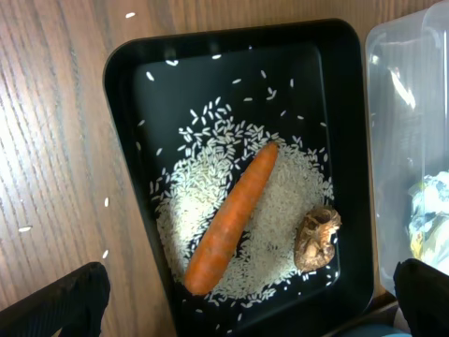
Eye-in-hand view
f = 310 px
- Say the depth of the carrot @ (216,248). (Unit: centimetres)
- 23.4 cm
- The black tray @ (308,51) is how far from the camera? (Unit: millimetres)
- 258 mm
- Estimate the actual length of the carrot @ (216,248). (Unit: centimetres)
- 13.5 cm
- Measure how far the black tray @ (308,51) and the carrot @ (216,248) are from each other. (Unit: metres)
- 0.179 m
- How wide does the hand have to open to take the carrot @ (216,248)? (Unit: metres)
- 0.024 m
